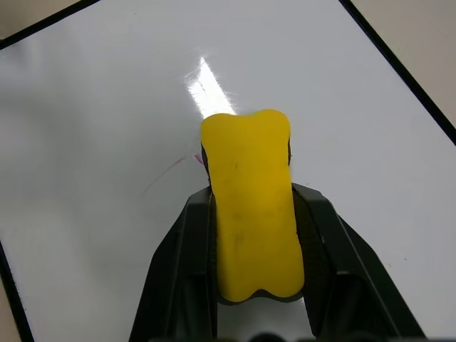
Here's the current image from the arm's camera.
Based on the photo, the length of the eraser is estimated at 5.8 cm.
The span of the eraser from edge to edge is 2.4 cm.
